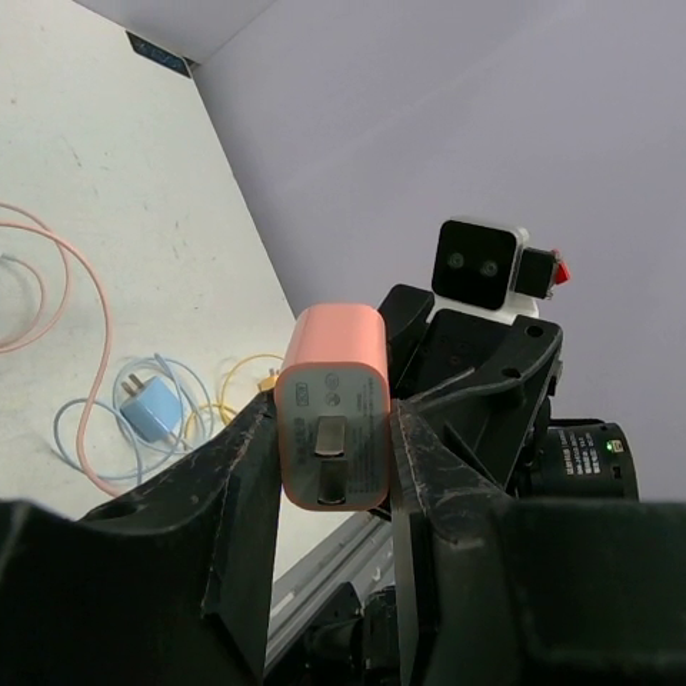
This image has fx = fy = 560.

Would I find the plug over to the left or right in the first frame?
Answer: Left.
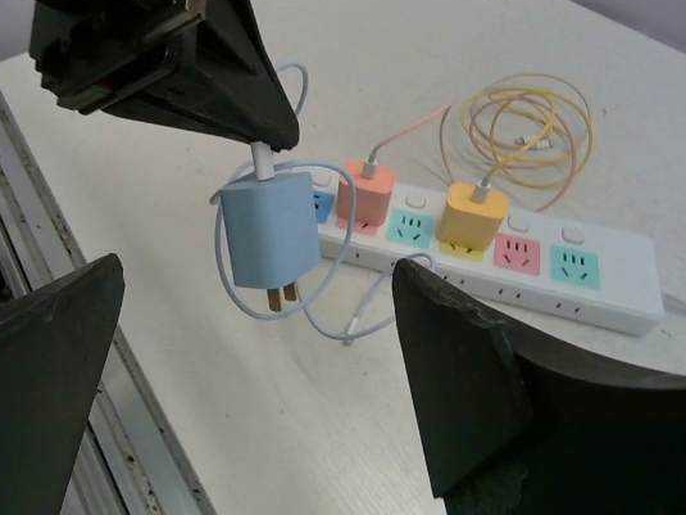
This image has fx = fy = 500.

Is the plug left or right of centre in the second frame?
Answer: Right.
